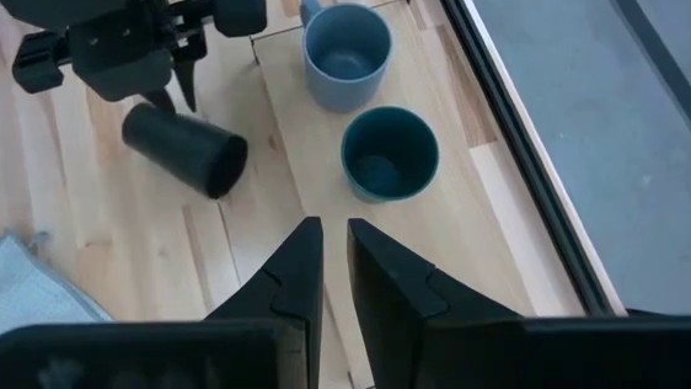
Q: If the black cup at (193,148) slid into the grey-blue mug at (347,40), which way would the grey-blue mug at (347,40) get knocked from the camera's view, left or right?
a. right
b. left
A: a
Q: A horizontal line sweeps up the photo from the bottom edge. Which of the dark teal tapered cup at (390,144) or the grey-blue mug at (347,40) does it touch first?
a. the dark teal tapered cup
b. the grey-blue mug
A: a
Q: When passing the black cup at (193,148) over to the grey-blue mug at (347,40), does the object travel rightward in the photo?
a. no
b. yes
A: b
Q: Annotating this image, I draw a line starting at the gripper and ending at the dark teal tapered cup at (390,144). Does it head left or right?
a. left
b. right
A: b
